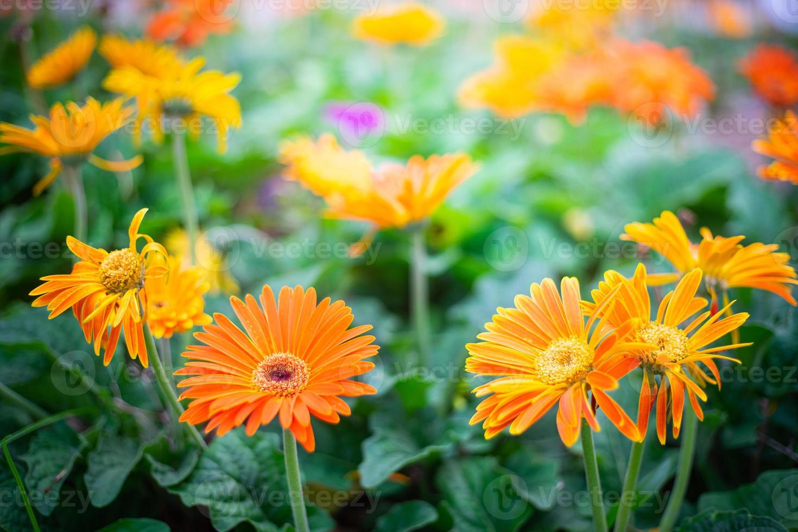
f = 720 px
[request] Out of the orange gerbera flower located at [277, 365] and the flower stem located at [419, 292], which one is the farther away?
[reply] Of the pair the orange gerbera flower located at [277, 365] and the flower stem located at [419, 292], the one farther out is the flower stem.
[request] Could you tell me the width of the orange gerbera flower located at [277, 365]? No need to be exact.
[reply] The span of the orange gerbera flower located at [277, 365] from edge to edge is 91 millimeters.
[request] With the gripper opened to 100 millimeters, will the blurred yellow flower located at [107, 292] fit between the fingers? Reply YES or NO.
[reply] YES
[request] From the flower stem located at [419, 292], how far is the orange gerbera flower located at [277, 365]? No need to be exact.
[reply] The flower stem located at [419, 292] and the orange gerbera flower located at [277, 365] are 165 millimeters apart.
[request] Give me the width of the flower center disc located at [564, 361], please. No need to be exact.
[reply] From the image, the width of the flower center disc located at [564, 361] is estimated at 26 millimeters.
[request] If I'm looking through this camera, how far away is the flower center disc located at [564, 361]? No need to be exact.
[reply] The depth of the flower center disc located at [564, 361] is 308 millimeters.
